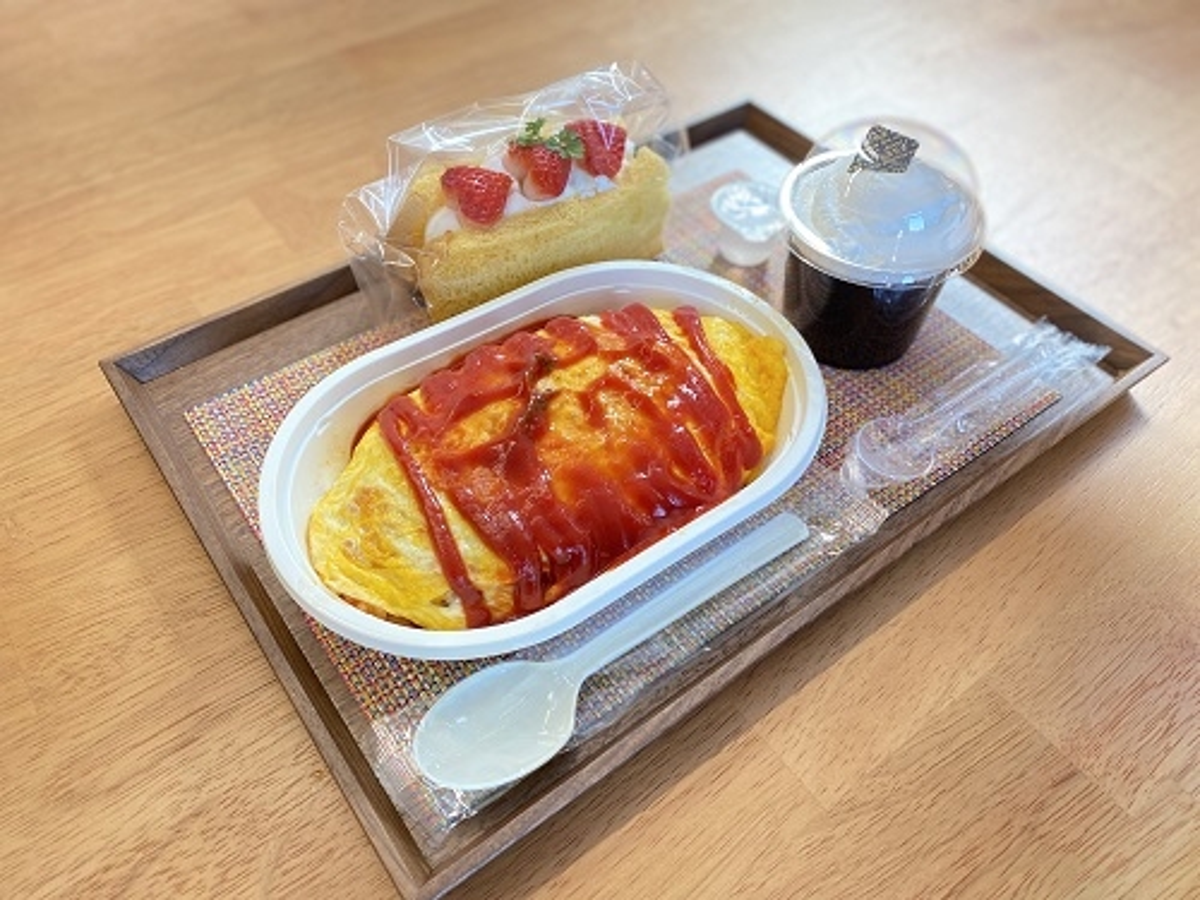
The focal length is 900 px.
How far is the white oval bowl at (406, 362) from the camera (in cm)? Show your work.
Edges: (280, 583), (791, 325)
Physical span across the line of sight: about 21.6 cm
Apparent span = sqrt((791 - 280)^2 + (583 - 325)^2) = 572 px
Distance from the camera = focal length * physical span / apparent span = 900 * 21.6 / 572 = 34.0 cm
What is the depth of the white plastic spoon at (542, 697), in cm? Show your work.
Edges: (412, 742), (810, 533)
Physical span across the line of sight: about 15.3 cm
Apparent span = sqrt((810 - 412)^2 + (742 - 533)^2) = 450 px
Distance from the camera = focal length * physical span / apparent span = 900 * 15.3 / 450 = 30.6 cm
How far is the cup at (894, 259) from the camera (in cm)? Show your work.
Edges: (881, 118), (881, 367)
Physical span across the line of sight: about 10.8 cm
Apparent span = 367 - 118 = 249 px
Distance from the camera = focal length * physical span / apparent span = 900 * 10.8 / 249 = 39.0 cm
